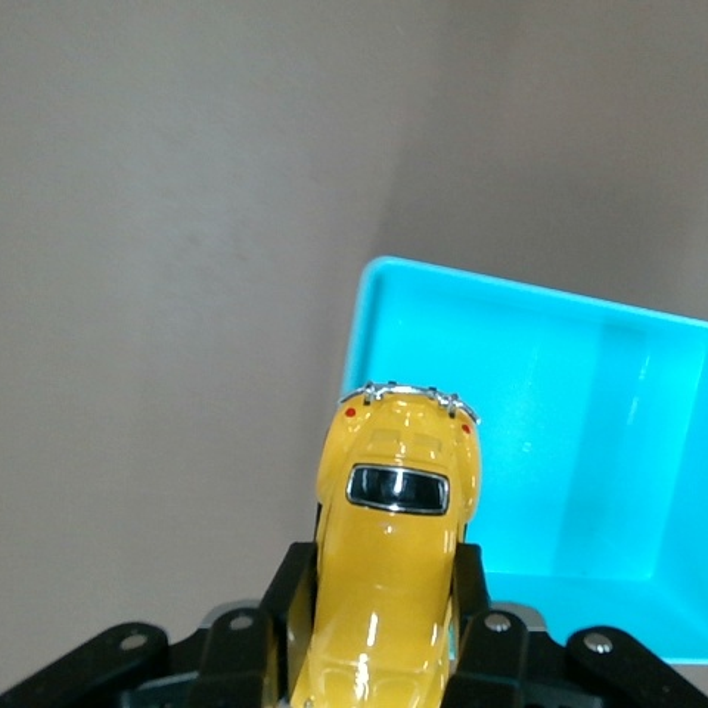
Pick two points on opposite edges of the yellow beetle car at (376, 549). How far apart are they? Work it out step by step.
Physical span ≈ 3.7 cm
Opposite edges: (317, 542), (453, 558)
Span in the image = √((453 - 317)² + (558 - 542)²) = 137 px
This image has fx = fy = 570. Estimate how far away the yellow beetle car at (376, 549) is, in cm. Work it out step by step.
Distance = focal length × physical span / span in the image = 570 × 3.7 / 137 = 15.4 cm
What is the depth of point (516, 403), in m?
0.45
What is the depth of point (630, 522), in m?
0.48
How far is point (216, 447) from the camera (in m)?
0.41
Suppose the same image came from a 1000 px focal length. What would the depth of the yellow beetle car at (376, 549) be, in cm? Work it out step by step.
Distance = focal length × physical span / span in the image = 1000 × 3.7 / 137 = 27.0 cm
